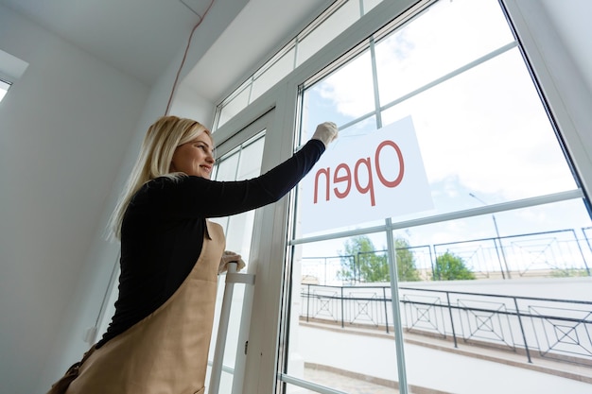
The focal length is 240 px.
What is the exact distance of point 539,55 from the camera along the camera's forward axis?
0.51m

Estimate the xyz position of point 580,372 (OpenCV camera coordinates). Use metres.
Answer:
(0.44, 0.27, 0.38)

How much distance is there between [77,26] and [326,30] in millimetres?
2122

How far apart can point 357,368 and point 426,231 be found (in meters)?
0.37

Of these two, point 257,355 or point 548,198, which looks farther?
point 257,355

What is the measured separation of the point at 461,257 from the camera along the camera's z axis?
0.53 m

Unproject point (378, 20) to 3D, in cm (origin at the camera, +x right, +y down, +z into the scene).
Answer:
(29, -62, 86)

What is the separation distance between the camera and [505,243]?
0.49 m

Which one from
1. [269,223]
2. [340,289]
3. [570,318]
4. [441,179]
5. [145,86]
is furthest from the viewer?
[145,86]

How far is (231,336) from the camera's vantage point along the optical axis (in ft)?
3.00

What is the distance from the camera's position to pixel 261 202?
0.65m

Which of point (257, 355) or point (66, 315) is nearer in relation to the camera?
point (257, 355)

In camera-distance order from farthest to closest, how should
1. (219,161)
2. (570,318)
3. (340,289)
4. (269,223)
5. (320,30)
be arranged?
(219,161), (320,30), (269,223), (340,289), (570,318)

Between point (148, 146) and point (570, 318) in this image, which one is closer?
point (570, 318)

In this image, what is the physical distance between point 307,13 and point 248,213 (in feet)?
3.45

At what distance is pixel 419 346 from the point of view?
53 centimetres

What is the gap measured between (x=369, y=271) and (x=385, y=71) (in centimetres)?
67

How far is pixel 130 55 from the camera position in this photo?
7.07 feet

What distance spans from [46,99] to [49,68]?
0.29 m

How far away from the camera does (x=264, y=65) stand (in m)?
1.44

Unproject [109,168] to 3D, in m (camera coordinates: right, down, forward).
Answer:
(-1.60, -0.24, 2.09)

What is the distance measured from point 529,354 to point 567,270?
0.52ft

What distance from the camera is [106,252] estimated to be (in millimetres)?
1583
